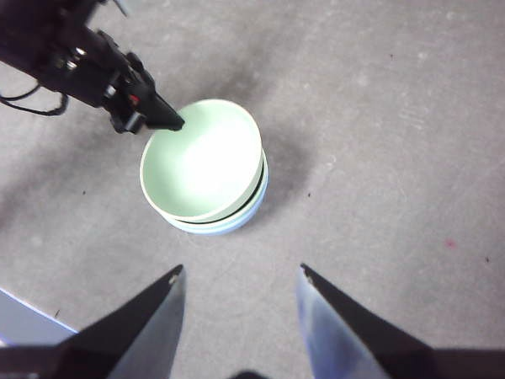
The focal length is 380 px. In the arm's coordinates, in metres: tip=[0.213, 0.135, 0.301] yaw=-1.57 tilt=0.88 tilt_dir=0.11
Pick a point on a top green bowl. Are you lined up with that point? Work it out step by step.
Top green bowl: pixel (200, 168)
Going straight down, the gripper lands at: (278, 363)
Gap right in the picture ≈ -0.078 m
Gap up in the picture ≈ 0.200 m
Picture right, in the arm's axes = (cos(yaw), sin(yaw)) = (cos(-1.57), sin(-1.57)) = (0.001, -1.000)
Picture up, in the arm's axes = (-sin(yaw), cos(yaw)) = (1.000, 0.001)
Move = gap right × picture right + gap up × picture up = -0.078 × (0.001, -1.000) + 0.200 × (1.000, 0.001) = (0.200, 0.078) m
Target = tip + move = (0.213, 0.135) + (0.200, 0.078) = (0.413, 0.213) m
Distance to move = √(0.200² + 0.078²) = 0.215 m
Lined up (within 0.02 m)? 0.215 ≥ 0.02, so no
